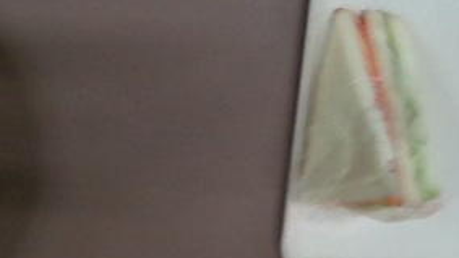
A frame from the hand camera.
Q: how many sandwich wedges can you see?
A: there's just one sandwich wedge.
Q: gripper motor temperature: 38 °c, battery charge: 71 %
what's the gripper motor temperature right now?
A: the gripper motor is at 38 °c.
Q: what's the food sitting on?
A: a plain white surface
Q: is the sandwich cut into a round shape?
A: no, it's a triangle
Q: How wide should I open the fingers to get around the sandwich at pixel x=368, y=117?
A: 7.9 cm.
